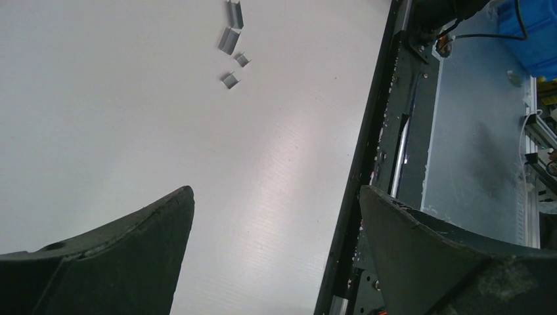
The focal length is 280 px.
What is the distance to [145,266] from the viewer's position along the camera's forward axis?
0.095 m

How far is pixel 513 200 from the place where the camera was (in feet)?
2.124

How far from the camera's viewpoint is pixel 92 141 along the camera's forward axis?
0.833 feet

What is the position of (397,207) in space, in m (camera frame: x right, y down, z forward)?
(0.045, 0.018, 0.109)

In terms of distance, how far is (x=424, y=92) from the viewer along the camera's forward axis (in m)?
0.536

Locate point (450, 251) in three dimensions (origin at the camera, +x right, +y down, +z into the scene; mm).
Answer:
(43, 23, 71)

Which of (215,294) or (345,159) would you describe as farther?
(345,159)

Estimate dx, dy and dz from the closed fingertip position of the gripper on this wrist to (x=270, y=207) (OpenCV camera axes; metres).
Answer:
(-0.010, 0.039, 0.185)

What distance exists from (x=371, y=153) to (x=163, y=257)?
0.383 meters

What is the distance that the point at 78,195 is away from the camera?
242 millimetres

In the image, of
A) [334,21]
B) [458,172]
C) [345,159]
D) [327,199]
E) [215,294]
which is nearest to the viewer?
[215,294]

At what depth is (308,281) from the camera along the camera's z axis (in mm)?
344

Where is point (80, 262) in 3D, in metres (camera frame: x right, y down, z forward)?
(-0.046, 0.023, 0.064)

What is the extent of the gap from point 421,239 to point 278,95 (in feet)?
0.999

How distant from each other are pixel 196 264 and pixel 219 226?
43 mm

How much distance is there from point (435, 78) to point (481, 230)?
315 millimetres

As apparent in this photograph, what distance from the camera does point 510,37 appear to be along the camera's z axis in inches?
29.34

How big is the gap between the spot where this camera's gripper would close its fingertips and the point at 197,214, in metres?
0.168

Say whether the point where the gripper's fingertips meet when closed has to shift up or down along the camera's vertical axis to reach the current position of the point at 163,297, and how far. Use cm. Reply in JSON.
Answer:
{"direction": "down", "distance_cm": 3.7}

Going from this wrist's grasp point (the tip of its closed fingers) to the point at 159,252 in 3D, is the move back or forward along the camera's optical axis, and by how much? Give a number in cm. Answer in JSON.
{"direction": "back", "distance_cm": 4.4}

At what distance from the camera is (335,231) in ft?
1.246

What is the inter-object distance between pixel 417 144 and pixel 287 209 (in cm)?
29.0

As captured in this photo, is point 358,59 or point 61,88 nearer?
point 61,88

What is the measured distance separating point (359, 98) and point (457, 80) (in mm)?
319

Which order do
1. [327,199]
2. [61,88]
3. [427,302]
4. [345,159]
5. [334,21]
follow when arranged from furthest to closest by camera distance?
[334,21]
[345,159]
[327,199]
[61,88]
[427,302]

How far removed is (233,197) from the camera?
1.028 ft

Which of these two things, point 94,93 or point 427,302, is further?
point 94,93
